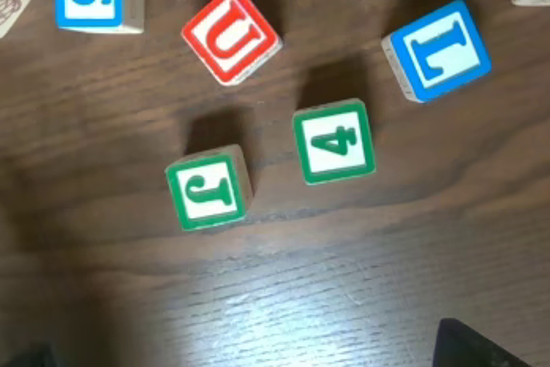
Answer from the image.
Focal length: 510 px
Prompt: Estimate depth: the block at (229, 34).
Response: That's 0.210 meters.

Prompt: How wide is the block at (229, 34), so I know how far to open the claw?
Response: About 0.031 meters.

